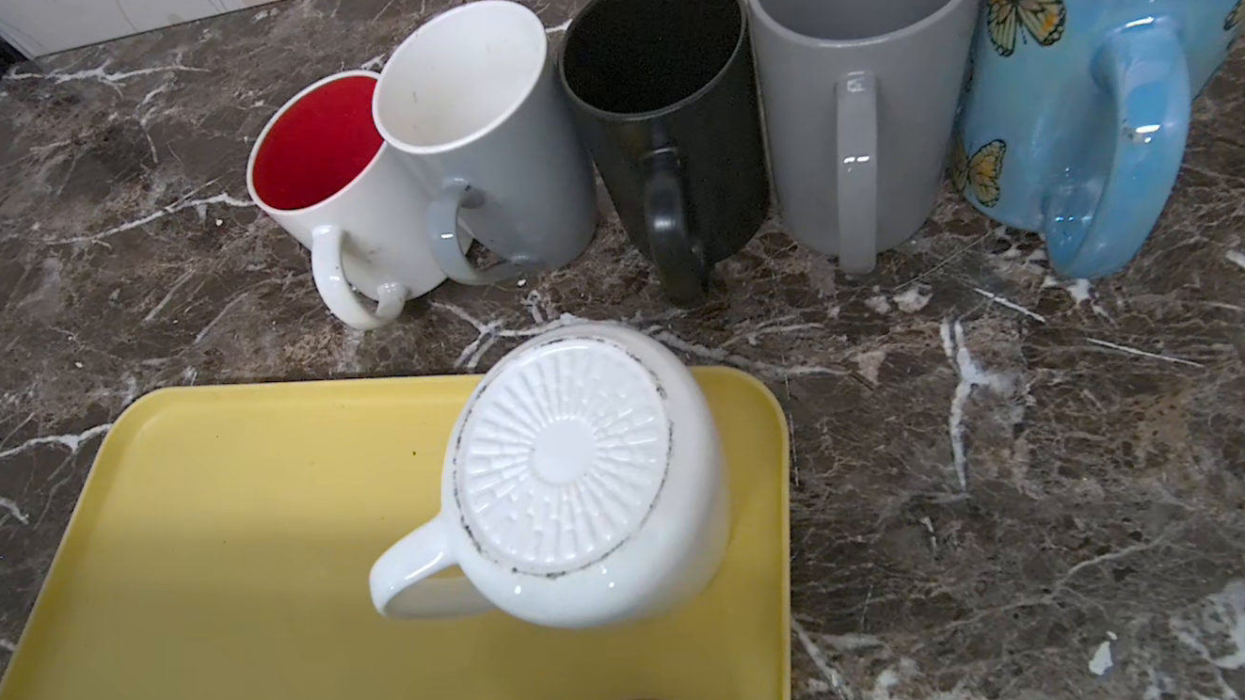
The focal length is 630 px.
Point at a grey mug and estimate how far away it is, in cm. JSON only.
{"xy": [867, 118], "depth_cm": 20.7}
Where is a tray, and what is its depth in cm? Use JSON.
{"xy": [153, 607], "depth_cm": 31.7}
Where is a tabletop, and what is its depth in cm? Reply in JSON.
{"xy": [1229, 507], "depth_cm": 22.5}
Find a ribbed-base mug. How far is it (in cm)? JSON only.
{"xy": [582, 507], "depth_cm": 18.8}
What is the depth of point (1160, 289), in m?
0.26
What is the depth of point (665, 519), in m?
0.18
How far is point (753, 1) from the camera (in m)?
0.22
